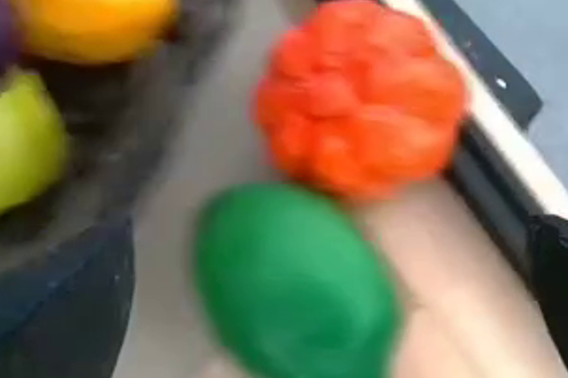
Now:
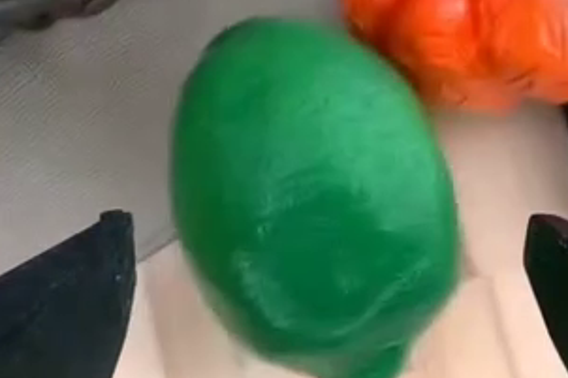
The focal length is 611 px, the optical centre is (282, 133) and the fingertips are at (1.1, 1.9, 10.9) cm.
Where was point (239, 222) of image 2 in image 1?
[252, 321]
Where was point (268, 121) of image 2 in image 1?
[255, 258]
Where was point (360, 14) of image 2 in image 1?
[286, 164]
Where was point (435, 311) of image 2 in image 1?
[396, 342]
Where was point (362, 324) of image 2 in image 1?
[353, 364]
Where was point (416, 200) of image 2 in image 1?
[361, 276]
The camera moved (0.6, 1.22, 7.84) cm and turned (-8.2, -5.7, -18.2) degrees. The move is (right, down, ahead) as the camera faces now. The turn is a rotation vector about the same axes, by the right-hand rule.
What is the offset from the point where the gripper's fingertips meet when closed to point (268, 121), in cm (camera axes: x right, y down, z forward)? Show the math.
In image 1: (255, 258)
Lens distortion: small
With the camera's turn undone = (255, 258) rotated by (8.2, 5.7, 18.2) degrees = (292, 165)
Disparity in y = 165 - 121 = 44 px
Pixels from centre = 165 - 133 = 32 px
Depth = (focal length · move down - pixels from centre · move ahead) / disparity = (611 · 1.22 - 32 · 7.84) / 44 = (745.42 - 250.88) / 44 = 494.54 / 44 = 11.2 cm
Right of the camera = (x - centre x) · depth / focal length = (268 - 282) · 11.2 / 611 = -0.3 cm
Down from the camera = (y - centre y) · depth / focal length = (121 - 133) · 11.2 / 611 = -0.2 cm
Offset = (right, down, depth) - fingertips = (-0.3, -0.2, 11.2) - (1.1, 1.9, 10.9) = (-1.4, -2.1, 0.3) cm
Between the fingers? no
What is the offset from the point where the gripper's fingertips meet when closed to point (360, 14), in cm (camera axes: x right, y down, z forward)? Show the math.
In image 1: (286, 164)
Lens distortion: small
With the camera's turn undone = (286, 164) rotated by (8.2, 5.7, 18.2) degrees = (350, 87)
Disparity in y = 87 - 14 = 73 px
Pixels from centre = 87 - 133 = -46 px
Depth = (focal length · move down - pixels from centre · move ahead) / disparity = (611 · 1.22 - (-46) · 7.84) / 73 = (745.42 - (-360.64)) / 73 = 1106.06 / 73 = 15.2 cm
Right of the camera = (x - centre x) · depth / focal length = (360 - 282) · 15.2 / 611 = 1.9 cm
Down from the camera = (y - centre y) · depth / focal length = (14 - 133) · 15.2 / 611 = -3.0 cm
Offset = (right, down, depth) - fingertips = (1.9, -3.0, 15.2) - (1.1, 1.9, 10.9) = (0.8, -4.9, 4.3) cm
Between the fingers? no
